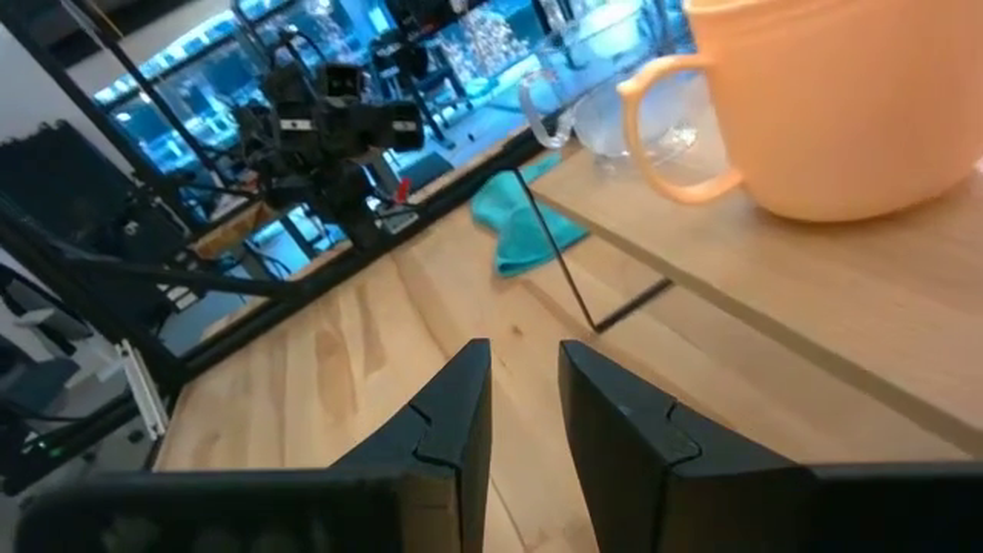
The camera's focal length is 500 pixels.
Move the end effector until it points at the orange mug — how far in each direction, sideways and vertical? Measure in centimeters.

9.2 centimetres to the right, 5.9 centimetres up

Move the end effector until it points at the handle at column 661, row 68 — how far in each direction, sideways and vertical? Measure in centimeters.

5.0 centimetres to the right, 6.3 centimetres up

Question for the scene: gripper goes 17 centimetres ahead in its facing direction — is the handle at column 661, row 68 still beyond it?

no

